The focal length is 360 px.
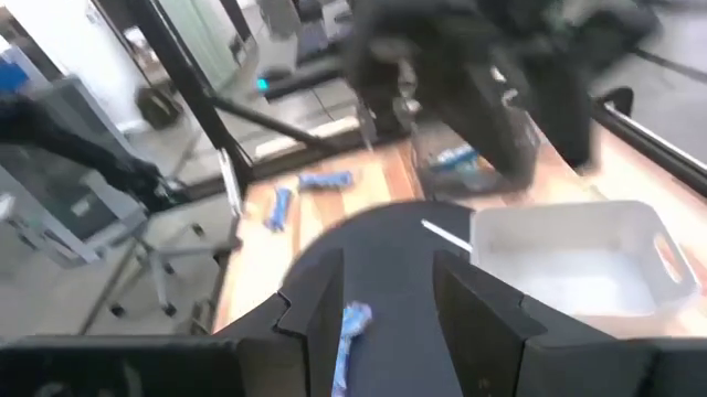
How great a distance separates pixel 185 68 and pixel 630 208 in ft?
2.522

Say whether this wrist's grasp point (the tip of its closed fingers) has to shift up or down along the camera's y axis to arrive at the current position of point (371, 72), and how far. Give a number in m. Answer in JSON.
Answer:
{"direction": "up", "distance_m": 0.091}

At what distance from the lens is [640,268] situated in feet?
1.387

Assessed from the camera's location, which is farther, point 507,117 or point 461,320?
point 507,117

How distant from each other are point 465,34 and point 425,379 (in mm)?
372

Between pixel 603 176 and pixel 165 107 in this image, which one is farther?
pixel 165 107

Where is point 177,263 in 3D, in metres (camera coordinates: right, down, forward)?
(-1.075, 0.377, 2.175)

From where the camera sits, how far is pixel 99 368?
3.6cm

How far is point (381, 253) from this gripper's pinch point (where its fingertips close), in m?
0.475

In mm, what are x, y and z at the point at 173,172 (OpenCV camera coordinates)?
(-1604, -255, 3186)

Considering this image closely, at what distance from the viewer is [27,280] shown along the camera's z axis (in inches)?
100.94

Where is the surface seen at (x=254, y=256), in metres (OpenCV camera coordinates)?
(-0.185, 0.103, 0.668)

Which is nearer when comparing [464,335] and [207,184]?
[464,335]

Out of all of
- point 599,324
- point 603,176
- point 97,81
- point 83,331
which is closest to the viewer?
point 599,324

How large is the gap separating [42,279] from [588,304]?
3257 mm

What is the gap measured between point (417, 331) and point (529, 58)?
0.352 metres

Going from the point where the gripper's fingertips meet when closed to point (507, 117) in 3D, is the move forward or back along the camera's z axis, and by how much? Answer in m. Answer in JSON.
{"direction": "forward", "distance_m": 0.081}

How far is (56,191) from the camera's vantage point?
1478mm

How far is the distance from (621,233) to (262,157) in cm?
75.7

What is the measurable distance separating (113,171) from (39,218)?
1.037 meters

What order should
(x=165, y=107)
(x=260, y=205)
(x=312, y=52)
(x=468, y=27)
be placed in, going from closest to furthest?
1. (x=468, y=27)
2. (x=260, y=205)
3. (x=312, y=52)
4. (x=165, y=107)

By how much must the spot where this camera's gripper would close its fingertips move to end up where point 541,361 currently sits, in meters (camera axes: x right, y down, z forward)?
(0.018, 0.006, -0.055)

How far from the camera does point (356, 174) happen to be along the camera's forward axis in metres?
0.771

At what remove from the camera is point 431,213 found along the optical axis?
612 millimetres

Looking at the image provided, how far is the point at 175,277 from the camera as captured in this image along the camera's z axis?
207.2 centimetres

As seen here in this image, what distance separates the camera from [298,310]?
6.7 centimetres

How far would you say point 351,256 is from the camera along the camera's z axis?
0.592 meters
